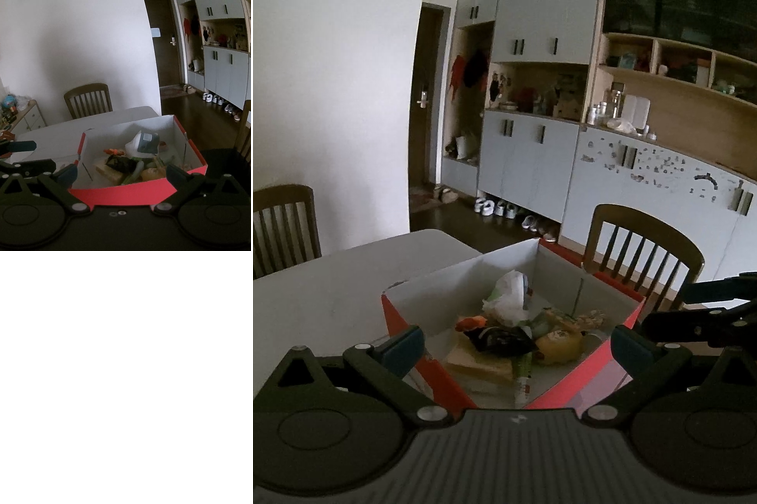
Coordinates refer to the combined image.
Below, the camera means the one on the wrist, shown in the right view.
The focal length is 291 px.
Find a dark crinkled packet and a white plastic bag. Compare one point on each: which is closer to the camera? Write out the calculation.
Dark crinkled packet: at (501, 337), depth ≈ 32.3 cm
White plastic bag: at (511, 297), depth ≈ 35.6 cm
Comparison: 32.3 < 35.6
Answer: dark crinkled packet
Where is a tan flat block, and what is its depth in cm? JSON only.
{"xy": [481, 362], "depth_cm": 31.3}
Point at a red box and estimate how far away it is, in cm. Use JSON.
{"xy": [561, 381], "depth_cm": 24.4}
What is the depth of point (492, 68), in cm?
215.8
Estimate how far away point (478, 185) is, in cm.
269.2
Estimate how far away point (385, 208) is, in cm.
127.9
